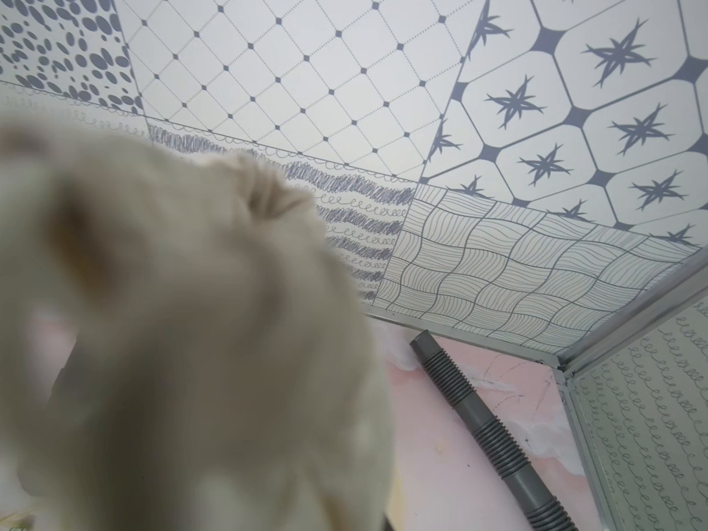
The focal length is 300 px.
What distance separates the grey ribbed hose seen at (484, 422) from the camera? (Unit: millimetres) Close to 457 millimetres.
In this picture, how far from the camera is the point at (537, 210)? (Unit: millimetres) That's 433 millimetres.
Tell me the distance from the viewpoint to the point at (417, 502). (Unit: millimetres) That's 407 millimetres.
Say the depth of the point at (509, 178). (Unit: millimetres) About 406 millimetres from the camera.
I want to know how far the point at (446, 134) is from the camera. (Unit: millimetres) It's 378 millimetres away.
